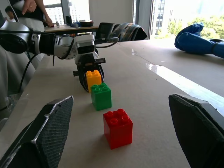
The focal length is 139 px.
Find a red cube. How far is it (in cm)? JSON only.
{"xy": [118, 127], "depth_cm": 16.9}
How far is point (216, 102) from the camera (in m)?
0.257
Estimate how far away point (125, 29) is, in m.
1.105
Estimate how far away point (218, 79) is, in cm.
34.0
